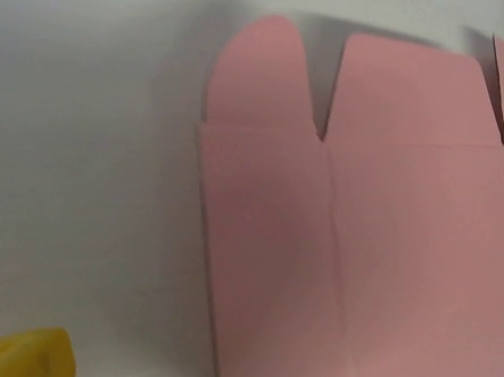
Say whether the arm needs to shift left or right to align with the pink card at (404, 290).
Right.
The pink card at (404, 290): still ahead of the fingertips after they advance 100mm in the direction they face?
No.
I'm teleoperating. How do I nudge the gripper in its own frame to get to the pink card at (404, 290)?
39mm to the right, 32mm down, 59mm forward.
